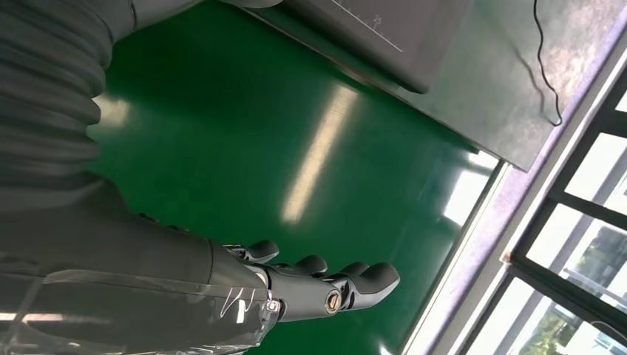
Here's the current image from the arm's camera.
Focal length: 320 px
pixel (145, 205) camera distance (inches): 11.6
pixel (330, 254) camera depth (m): 0.450
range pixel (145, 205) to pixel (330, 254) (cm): 25.2
